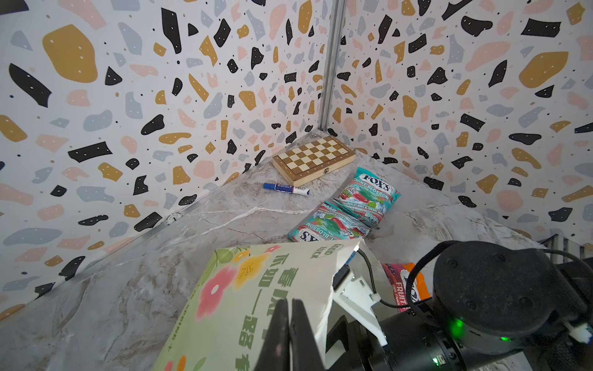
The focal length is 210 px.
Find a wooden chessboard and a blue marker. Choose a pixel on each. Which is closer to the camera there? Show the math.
Wooden chessboard: pixel (322, 156), depth ~ 64.8 cm
Blue marker: pixel (279, 187), depth ~ 57.7 cm
Depths: 57.7 < 64.8
Closer: blue marker
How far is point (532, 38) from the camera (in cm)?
42.7
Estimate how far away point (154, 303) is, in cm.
38.7
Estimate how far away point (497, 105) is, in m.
0.503
